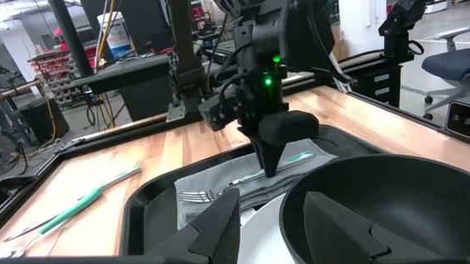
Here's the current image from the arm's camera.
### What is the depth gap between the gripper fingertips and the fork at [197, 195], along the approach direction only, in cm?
About 24.4 cm, forward only.

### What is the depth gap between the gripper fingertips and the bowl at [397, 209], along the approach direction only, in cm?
About 11.8 cm, forward only.

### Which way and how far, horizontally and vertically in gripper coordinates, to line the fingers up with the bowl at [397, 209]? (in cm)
It's 12.6 cm right and 7.7 cm down.

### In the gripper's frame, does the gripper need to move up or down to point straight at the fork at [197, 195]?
Move down.

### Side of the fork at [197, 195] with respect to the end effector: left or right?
The fork at [197, 195]? left.

